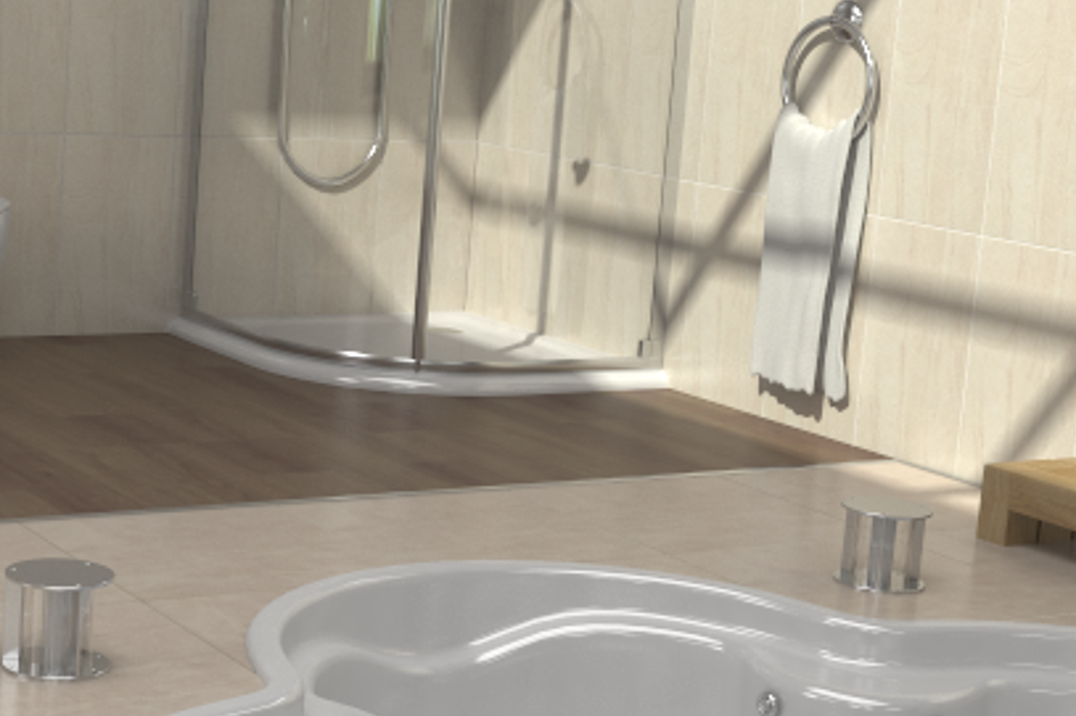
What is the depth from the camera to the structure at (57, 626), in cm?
321.0
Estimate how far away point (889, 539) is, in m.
3.867
